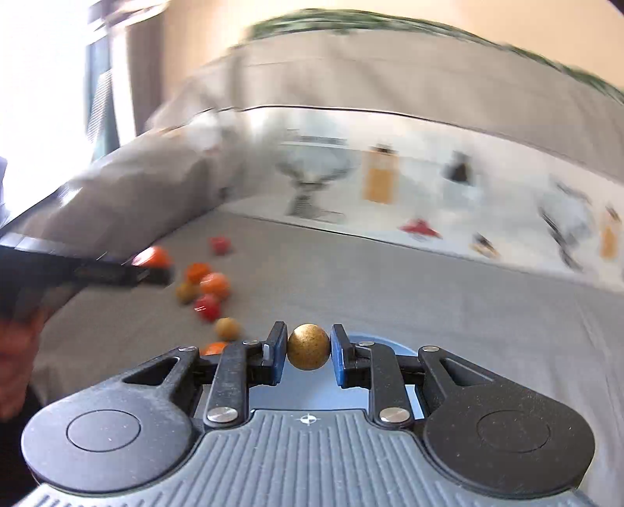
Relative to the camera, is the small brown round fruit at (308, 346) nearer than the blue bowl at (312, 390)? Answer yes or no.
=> yes
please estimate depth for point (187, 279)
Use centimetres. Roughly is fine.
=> approximately 39cm
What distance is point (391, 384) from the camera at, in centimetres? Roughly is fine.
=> approximately 7cm
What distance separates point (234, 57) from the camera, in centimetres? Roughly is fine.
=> approximately 59cm
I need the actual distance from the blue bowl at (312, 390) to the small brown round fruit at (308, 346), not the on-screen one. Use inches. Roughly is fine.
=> approximately 7in
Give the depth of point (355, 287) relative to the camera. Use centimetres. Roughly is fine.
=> approximately 42cm
